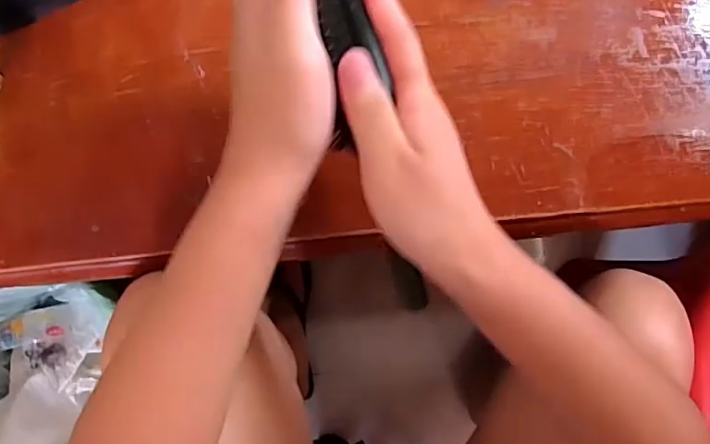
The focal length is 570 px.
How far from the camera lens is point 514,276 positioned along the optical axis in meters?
0.261

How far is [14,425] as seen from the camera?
1.741 feet

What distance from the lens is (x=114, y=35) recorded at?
0.369 m

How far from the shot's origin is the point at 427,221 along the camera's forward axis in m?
0.257

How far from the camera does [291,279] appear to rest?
741 millimetres

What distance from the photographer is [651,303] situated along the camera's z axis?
13.46 inches

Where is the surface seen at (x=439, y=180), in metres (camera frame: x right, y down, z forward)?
(0.038, -0.019, 0.252)

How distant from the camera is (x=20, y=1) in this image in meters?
0.357

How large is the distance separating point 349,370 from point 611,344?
1.754ft

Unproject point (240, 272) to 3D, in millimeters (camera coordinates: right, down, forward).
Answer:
(-54, 24, 264)

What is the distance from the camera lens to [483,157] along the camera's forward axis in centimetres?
36.4

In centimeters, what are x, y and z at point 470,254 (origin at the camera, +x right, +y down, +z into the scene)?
(5.3, 1.4, 25.7)

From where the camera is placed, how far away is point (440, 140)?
259mm
